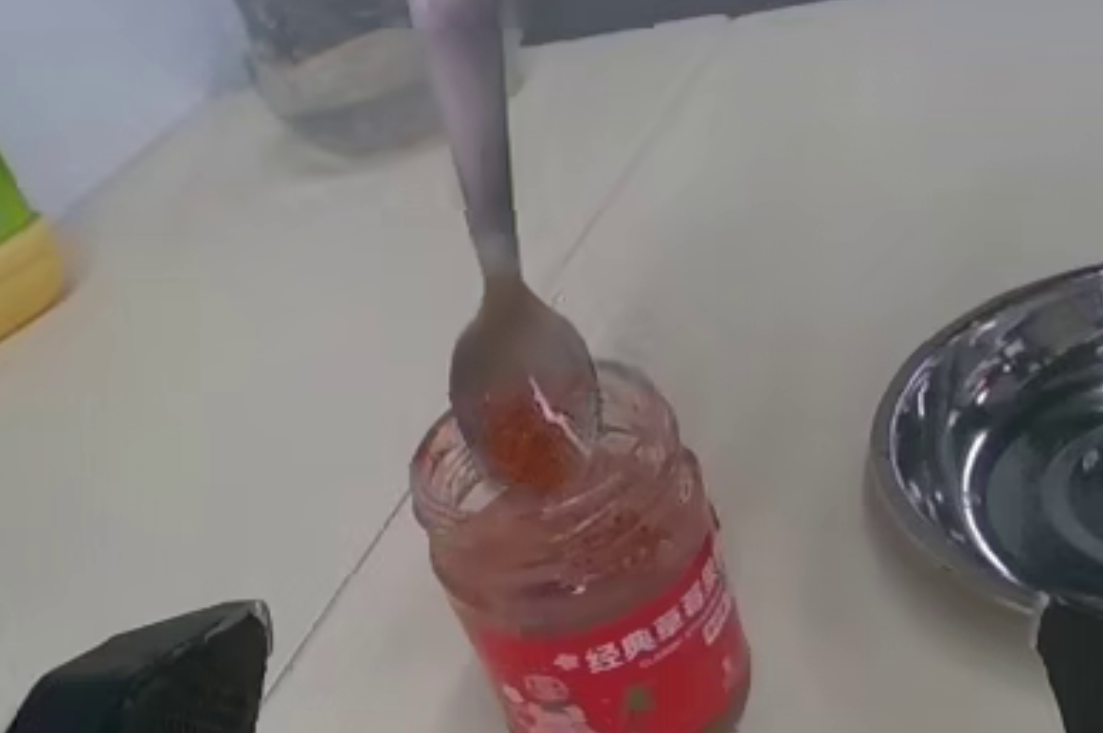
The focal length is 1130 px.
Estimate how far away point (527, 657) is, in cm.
22.1
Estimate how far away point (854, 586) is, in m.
0.280
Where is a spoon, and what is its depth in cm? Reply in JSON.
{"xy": [521, 370], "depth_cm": 19.8}
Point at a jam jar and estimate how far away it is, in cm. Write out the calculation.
Location: (592, 598)
Edge pixels: (464, 624), (718, 540)
Span in the image = sqrt((718 - 464)^2 + (624 - 540)^2) = 268 px
True span: about 5.4 cm
Depth = focal length * true span / span in the image = 1130 * 5.4 / 268 = 22.8 cm
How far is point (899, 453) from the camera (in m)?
0.276
